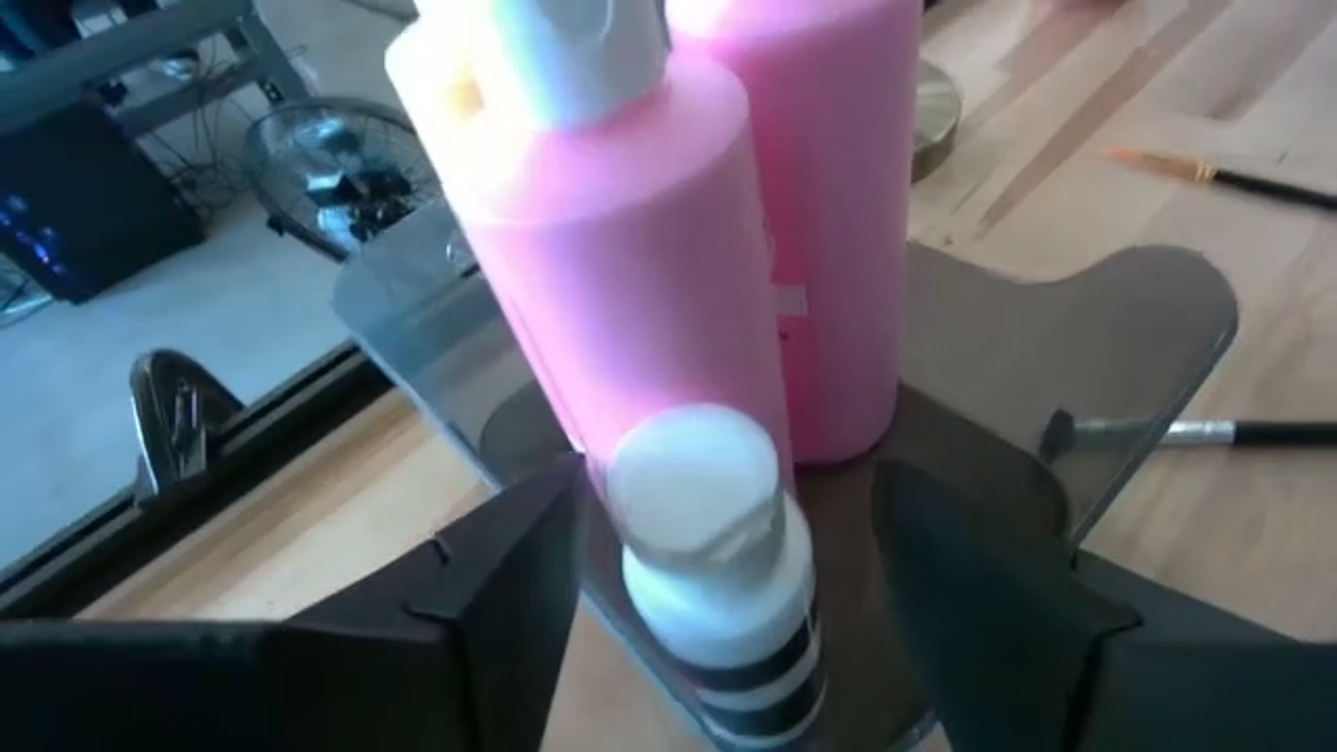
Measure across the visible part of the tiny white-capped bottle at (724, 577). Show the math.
True size ≈ 3.1 cm
Edge pixels: (630, 598), (812, 558)
Apparent size = √((812 − 630)² + (598 − 558)²) = 186 px
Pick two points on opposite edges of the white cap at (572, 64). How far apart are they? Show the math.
True size ≈ 2.4 cm
Edge pixels: (475, 64), (663, 64)
Apparent size = 663 − 475 = 188 px
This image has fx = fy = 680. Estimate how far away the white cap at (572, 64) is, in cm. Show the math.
Depth = focal length × true size / apparent size = 680 × 2.4 / 188 = 8.7 cm
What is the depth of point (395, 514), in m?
0.24
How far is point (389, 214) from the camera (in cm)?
141.7
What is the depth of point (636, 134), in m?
0.09
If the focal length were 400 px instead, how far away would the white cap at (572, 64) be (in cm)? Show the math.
Depth = focal length × true size / apparent size = 400 × 2.4 / 188 = 5.1 cm
